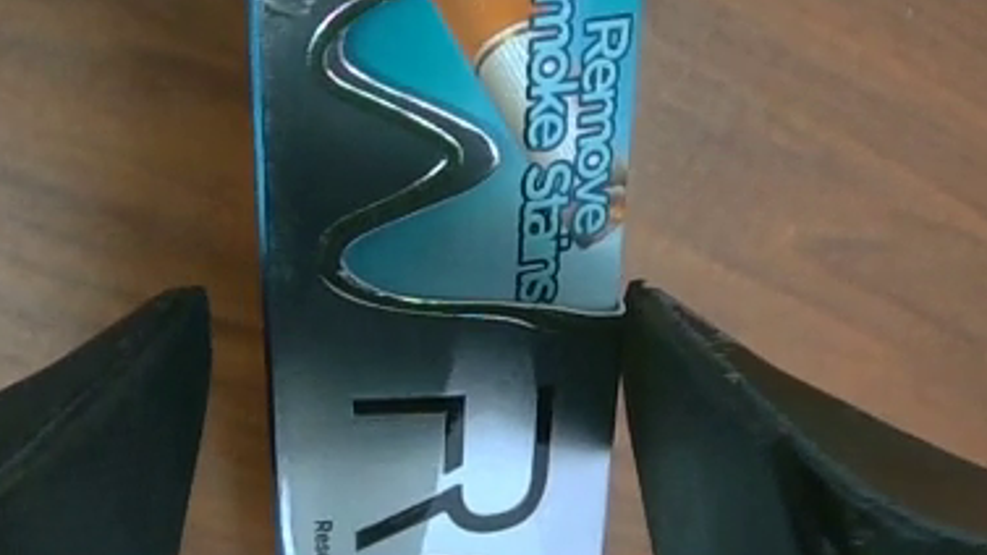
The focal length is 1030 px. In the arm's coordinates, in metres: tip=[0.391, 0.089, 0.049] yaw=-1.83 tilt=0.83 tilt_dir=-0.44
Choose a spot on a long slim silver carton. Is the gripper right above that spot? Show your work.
Long slim silver carton: at (454, 197)
Going straight down, the gripper lands at: (411, 310)
Offset right in the picture: about 0.001 m
Offset up in the picture: about 0.018 m
Picture right, in the arm's axes = (cos(yaw), sin(yaw)) = (cos(-1.83), sin(-1.83)) = (-0.256, -0.967)
Picture up, in the arm's axes = (-sin(yaw), cos(yaw)) = (0.967, -0.256)
Move = offset right * picture right + offset up * picture up = 0.001 * (-0.256, -0.967) + 0.018 * (0.967, -0.256) = (0.017, -0.006) m
New position = tip + move = (0.391, 0.089) + (0.017, -0.006) = (0.408, 0.083) m
Distance to move = sqrt(0.017^2 + (-0.006)^2) = 0.018 m
Lined up (within 0.02 m)? 0.018 < 0.02, so yes
